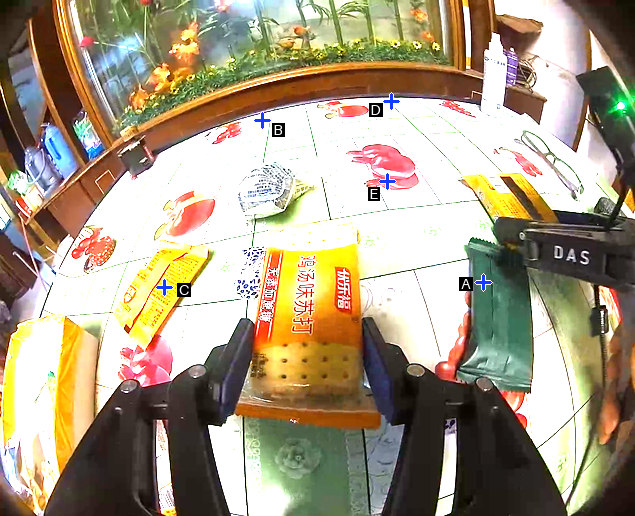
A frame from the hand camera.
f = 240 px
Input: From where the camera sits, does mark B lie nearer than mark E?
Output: Nope
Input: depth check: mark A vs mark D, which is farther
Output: Mark D
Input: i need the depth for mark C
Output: 15.6 cm
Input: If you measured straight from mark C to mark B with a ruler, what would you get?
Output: 31.9 cm
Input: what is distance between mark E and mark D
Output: 25.7 cm
